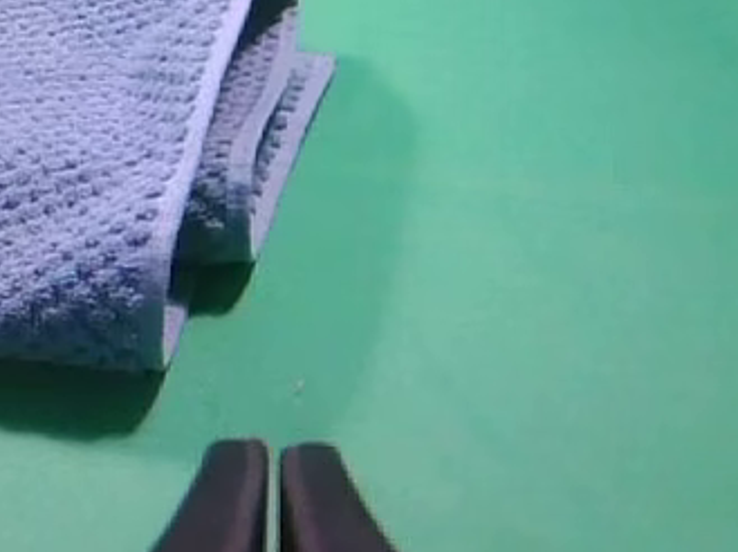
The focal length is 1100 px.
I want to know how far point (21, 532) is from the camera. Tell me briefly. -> Point (21, 532) lies at roughly 260 mm from the camera.
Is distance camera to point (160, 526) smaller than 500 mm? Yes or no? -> Yes.
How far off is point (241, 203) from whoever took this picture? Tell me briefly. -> In camera coordinates, point (241, 203) has a depth of 318 mm.
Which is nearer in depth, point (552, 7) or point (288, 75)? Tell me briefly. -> Between point (552, 7) and point (288, 75), the one more in the foreground is point (288, 75).
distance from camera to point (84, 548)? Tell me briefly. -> Point (84, 548) appears at a camera distance of 259 mm.
